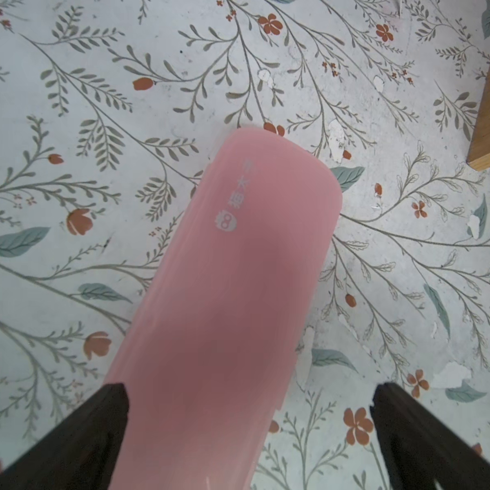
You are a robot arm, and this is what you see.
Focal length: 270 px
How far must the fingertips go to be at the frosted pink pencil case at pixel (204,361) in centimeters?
Distance from the claw tips to the frosted pink pencil case at pixel (204,361) is estimated at 4.3 cm.
